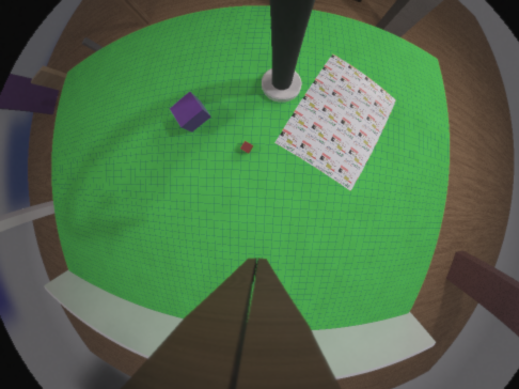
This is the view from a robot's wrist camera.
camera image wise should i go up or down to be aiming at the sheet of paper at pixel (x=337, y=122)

up

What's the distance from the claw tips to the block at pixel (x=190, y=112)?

34.2 centimeters

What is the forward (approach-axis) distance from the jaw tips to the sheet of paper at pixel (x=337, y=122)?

30.5 centimeters

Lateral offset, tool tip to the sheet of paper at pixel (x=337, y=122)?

16.1 centimeters right

